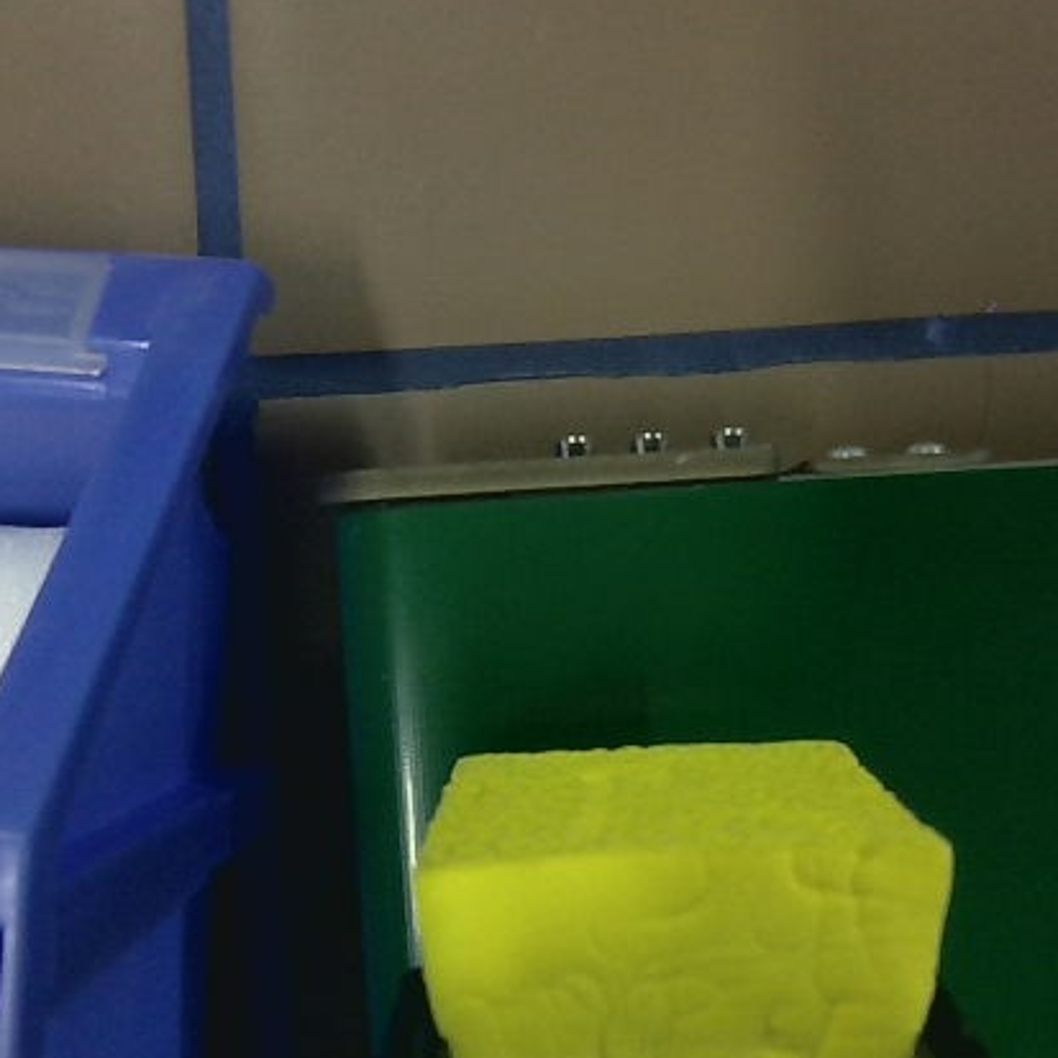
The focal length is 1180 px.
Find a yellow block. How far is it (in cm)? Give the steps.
Pixel: (682, 938)
Opposite edges: (426, 981), (933, 981)
Size in the image = 933 − 426 = 507 px
Physical size ≈ 5.6 cm
Distance from the camera = focal length × physical size / size in the image = 1180 × 5.6 / 507 = 13.0 cm
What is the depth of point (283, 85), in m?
0.27
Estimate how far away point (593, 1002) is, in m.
0.13
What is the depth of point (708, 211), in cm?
27.5
